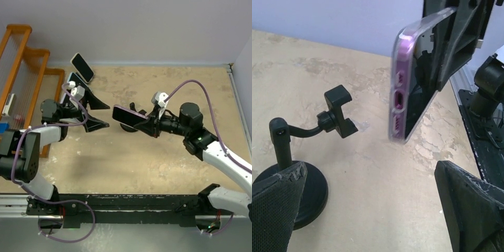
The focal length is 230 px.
Query: Does the stand seen at 316,191 lie on the left-hand or right-hand side of the gripper?
Result: left
Query: how far ahead of the gripper tips is the stand seen at 316,191 along its axis
Use cm. Number only.
Result: 7.8
